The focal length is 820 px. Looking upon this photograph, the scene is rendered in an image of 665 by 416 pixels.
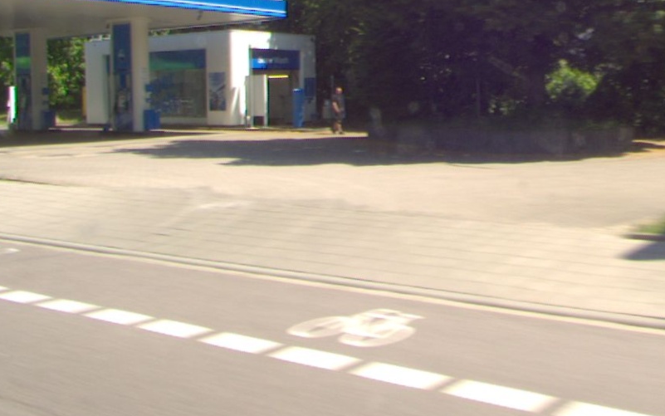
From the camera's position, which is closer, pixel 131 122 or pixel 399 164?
pixel 399 164

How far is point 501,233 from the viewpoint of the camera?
892 centimetres

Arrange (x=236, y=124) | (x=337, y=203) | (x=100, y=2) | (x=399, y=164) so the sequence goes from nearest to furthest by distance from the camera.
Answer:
(x=337, y=203)
(x=399, y=164)
(x=100, y=2)
(x=236, y=124)

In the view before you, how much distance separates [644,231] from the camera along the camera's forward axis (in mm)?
8096

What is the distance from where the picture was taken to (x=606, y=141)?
854 inches

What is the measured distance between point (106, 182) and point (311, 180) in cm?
375

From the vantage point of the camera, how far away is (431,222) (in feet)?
32.2

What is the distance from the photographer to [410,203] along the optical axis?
11390 mm

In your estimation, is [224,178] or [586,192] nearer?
[586,192]

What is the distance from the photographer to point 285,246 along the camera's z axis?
9.23m

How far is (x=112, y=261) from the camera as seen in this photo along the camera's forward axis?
9.40m

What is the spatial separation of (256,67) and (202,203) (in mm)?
29144

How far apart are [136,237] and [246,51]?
30.6 m

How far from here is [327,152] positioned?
2405 cm

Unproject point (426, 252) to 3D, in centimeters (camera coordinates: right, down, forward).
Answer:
(96, 44, 830)

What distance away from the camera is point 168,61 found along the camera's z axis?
4322 cm

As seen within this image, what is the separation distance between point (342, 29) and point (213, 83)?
673 centimetres

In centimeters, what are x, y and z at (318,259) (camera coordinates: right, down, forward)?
(-11, 49, 849)

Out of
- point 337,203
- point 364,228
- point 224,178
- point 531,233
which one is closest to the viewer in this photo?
point 531,233

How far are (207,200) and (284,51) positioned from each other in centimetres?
3022

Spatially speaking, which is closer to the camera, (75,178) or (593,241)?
(593,241)

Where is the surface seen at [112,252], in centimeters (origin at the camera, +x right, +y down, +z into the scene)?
(-239, 45, 994)

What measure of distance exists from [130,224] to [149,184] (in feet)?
12.7
